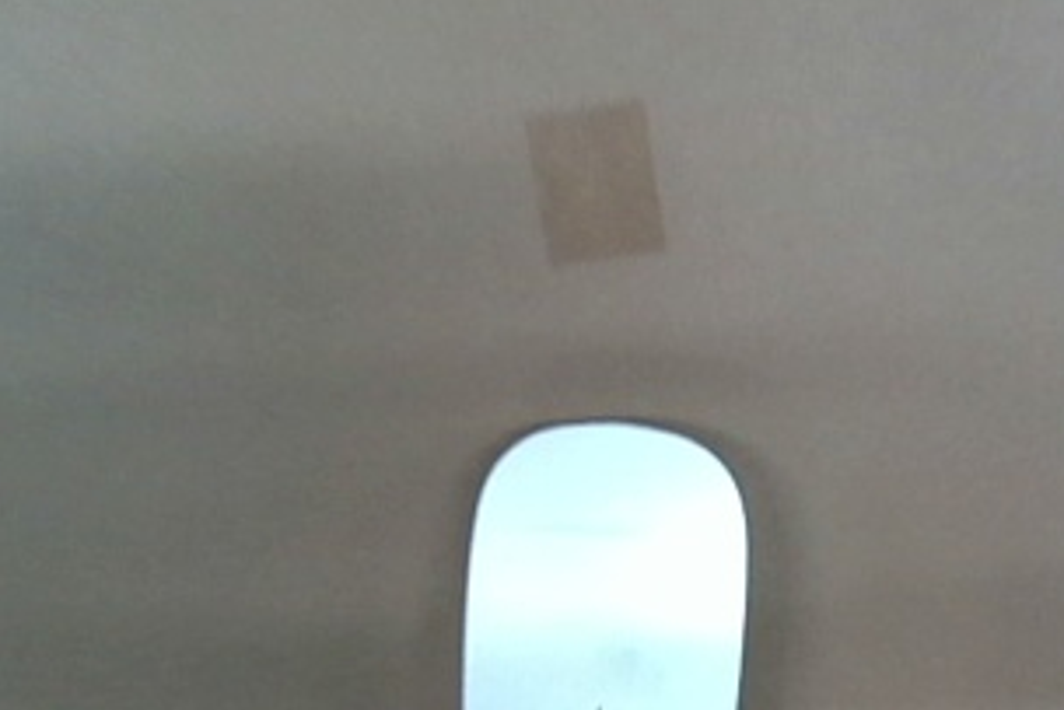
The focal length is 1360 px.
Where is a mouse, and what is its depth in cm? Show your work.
Location: (607, 564)
Edge pixels: (463, 654), (739, 667)
Size in pixels = sqrt((739 - 463)**2 + (667 - 654)**2) = 276 px
Real size ~ 5.9 cm
Distance = focal length * real size / size in pixels = 1360 * 5.9 / 276 = 29.1 cm
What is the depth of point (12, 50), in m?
0.26
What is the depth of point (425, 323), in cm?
28.2
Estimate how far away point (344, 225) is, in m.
0.27
